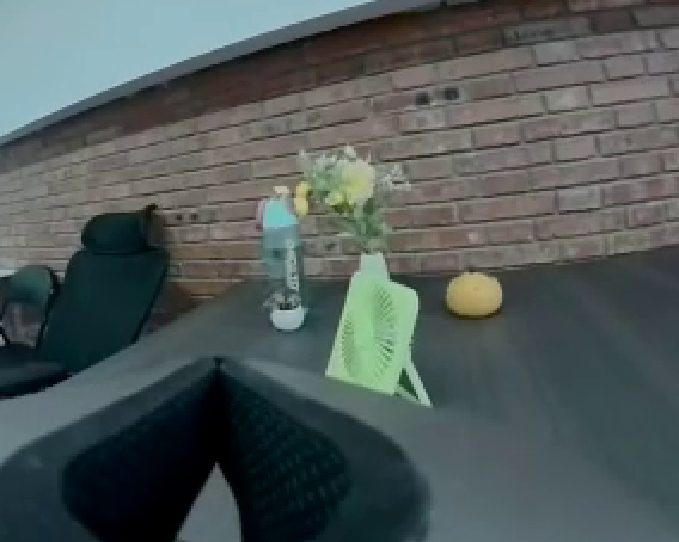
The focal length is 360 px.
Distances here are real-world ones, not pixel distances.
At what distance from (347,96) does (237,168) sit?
38.9cm

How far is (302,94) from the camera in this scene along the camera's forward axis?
929mm

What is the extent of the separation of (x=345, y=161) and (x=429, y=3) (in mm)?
537

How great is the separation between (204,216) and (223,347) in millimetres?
588

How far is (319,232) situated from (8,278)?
5.361ft

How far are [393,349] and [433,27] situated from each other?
2.730 feet

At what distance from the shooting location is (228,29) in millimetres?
783

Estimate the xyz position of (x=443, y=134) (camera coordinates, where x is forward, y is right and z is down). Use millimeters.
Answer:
(893, 275, -330)

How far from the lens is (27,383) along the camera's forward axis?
0.51m

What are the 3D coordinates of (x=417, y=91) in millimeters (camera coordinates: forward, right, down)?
(875, 218, -444)

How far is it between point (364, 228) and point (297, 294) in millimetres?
179

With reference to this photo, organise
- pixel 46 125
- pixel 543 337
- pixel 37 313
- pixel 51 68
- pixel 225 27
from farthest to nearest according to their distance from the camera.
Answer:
pixel 37 313 > pixel 46 125 > pixel 51 68 > pixel 225 27 > pixel 543 337

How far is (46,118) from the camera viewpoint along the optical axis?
1.01m

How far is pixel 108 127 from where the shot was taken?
3.557ft

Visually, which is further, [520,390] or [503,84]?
[503,84]

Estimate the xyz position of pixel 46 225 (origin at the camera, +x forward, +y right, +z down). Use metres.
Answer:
(1.286, -1.317, -0.154)

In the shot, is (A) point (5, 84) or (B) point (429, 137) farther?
(A) point (5, 84)

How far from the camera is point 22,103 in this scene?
999 mm

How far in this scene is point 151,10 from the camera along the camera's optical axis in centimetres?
80.0

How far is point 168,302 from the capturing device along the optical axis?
120.2 cm

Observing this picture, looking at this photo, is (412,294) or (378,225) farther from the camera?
(378,225)

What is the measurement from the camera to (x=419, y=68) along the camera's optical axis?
0.86 meters

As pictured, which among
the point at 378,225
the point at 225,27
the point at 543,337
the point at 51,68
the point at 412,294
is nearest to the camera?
the point at 412,294
